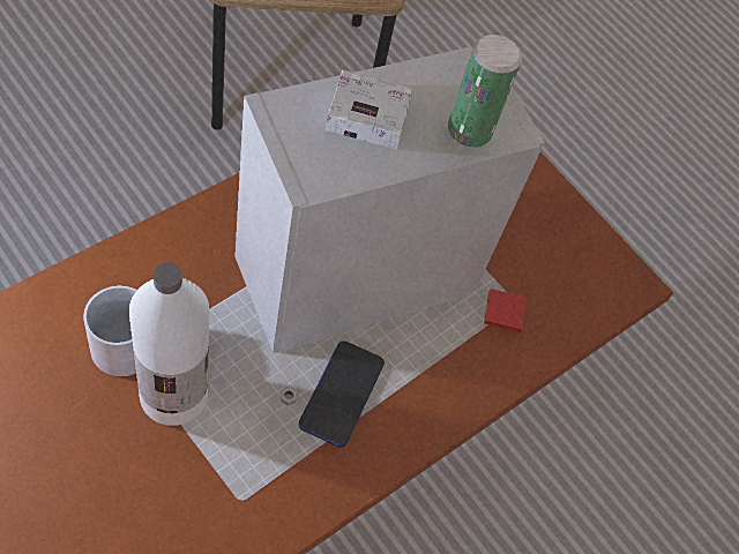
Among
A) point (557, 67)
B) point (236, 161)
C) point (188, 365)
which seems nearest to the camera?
point (188, 365)

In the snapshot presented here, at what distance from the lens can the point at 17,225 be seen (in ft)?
7.77

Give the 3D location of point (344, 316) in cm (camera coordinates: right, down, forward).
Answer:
(-3.3, 5.4, 137.5)

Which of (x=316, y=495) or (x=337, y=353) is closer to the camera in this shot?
(x=316, y=495)

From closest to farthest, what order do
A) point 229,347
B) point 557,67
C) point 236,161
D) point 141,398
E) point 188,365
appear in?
point 188,365 → point 141,398 → point 229,347 → point 236,161 → point 557,67

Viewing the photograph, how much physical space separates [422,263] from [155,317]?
380 millimetres

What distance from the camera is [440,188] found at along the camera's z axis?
1175 mm

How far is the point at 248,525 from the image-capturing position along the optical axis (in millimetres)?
1266

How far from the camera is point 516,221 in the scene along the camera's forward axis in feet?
5.12

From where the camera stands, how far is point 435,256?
1.33 m

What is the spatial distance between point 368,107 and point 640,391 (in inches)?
57.81

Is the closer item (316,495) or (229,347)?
(316,495)

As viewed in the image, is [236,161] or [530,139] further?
[236,161]

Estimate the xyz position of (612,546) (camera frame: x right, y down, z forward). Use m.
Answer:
(0.519, 0.576, 2.182)

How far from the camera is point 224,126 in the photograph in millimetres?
2600

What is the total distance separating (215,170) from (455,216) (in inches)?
54.34

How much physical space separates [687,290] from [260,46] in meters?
1.29

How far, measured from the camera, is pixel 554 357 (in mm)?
1450

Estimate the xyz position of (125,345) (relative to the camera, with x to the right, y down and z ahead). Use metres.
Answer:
(-0.303, 0.085, 1.267)

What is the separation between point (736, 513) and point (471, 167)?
4.769 feet

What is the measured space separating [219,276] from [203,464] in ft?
0.91

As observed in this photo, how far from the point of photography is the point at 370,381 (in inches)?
54.29

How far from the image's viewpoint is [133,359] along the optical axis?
1308 mm
